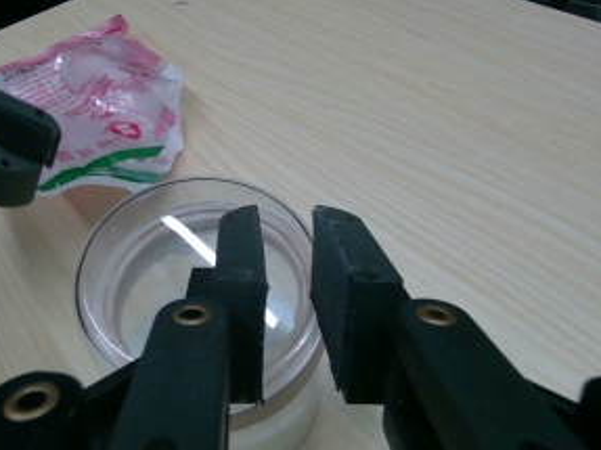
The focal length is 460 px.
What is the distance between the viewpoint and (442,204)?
290 mm

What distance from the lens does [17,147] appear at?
7.23 inches

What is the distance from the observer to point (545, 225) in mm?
281

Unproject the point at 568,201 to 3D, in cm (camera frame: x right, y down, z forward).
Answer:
(15.9, -1.4, 29.2)

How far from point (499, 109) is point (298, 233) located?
0.248m

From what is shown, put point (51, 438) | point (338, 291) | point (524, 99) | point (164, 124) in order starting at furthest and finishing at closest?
1. point (524, 99)
2. point (164, 124)
3. point (338, 291)
4. point (51, 438)

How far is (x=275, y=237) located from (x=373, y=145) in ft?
0.593

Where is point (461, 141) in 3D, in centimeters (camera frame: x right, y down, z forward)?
(10.9, -5.8, 32.5)

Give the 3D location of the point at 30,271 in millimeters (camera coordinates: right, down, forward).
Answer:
(-162, 28, 255)

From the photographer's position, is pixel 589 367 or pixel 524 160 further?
pixel 524 160

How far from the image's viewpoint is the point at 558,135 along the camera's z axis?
0.329 meters

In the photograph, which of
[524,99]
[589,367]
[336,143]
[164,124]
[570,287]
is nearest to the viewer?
[589,367]

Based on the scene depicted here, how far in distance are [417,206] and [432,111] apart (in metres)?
0.093

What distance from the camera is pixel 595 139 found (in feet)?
1.073

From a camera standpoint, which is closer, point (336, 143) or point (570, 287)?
point (570, 287)

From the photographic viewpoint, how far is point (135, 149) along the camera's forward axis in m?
0.267

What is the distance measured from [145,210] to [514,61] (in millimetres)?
338

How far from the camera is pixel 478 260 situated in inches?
10.44

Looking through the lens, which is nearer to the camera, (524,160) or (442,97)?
(524,160)

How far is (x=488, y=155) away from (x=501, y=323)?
12.3cm

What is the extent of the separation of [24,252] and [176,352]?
0.254 metres

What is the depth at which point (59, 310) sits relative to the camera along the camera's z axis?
0.240 metres

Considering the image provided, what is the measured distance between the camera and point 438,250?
26.9 cm
